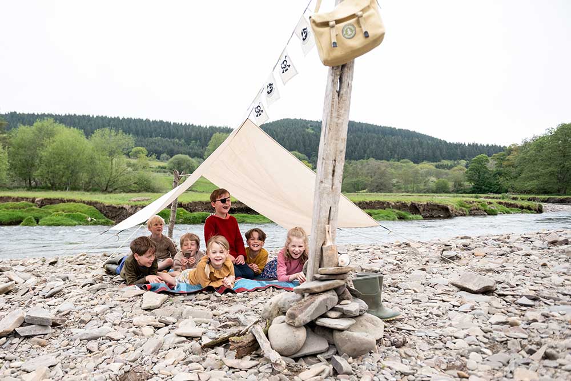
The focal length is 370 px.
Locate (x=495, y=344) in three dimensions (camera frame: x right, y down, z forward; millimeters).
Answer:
(1554, 1142, 2740)

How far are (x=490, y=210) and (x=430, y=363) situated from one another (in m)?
26.9

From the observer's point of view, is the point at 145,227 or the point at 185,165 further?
the point at 185,165

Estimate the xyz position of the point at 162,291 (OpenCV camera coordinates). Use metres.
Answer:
(-1.46, 1.19, 4.39)

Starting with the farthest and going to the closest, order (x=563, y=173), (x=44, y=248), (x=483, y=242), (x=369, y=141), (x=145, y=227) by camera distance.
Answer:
(x=369, y=141)
(x=563, y=173)
(x=145, y=227)
(x=44, y=248)
(x=483, y=242)

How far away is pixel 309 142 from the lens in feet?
152

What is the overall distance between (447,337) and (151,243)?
11.4ft

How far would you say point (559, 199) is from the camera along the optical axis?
30.2 meters

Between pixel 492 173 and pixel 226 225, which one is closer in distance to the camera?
pixel 226 225

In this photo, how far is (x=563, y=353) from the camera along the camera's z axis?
7.79ft

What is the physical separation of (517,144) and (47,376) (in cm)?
4535

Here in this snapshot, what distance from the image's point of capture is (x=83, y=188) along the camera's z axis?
96.8 ft

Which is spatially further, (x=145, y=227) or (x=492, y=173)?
(x=492, y=173)

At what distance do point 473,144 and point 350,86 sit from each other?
69794mm

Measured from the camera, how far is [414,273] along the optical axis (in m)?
5.17

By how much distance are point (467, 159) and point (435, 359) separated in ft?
199

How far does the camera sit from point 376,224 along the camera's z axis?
591 cm

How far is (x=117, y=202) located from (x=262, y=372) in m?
20.9

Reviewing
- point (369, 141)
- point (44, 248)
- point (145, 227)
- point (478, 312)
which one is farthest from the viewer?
point (369, 141)

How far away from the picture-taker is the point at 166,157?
52.5 meters

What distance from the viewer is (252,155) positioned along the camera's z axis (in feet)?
18.7

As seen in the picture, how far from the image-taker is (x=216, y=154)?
529 centimetres

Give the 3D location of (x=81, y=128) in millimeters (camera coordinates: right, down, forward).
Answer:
(-32364, -9868, 58656)
